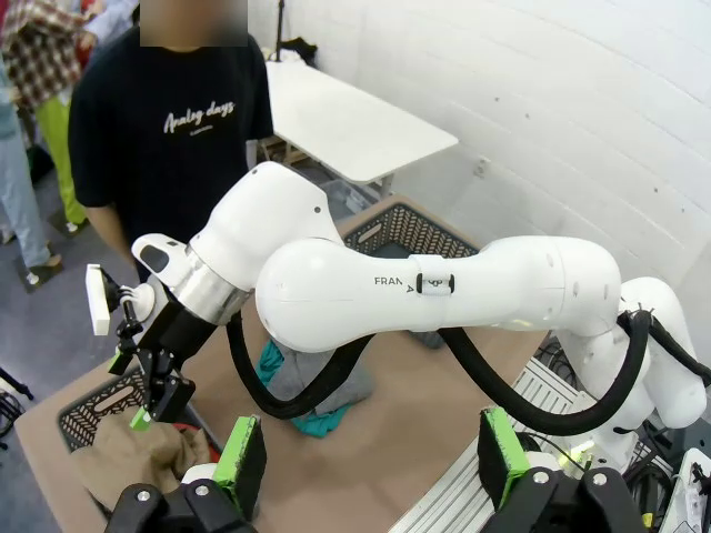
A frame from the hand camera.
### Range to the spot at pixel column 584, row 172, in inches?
64 inches

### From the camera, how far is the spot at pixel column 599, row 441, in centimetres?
73 centimetres

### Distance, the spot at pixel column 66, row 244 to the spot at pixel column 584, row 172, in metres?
2.85 metres

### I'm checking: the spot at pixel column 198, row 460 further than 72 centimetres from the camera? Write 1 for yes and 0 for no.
0

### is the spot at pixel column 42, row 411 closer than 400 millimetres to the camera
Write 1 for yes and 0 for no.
0

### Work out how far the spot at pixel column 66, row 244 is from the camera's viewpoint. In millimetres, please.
2006 millimetres

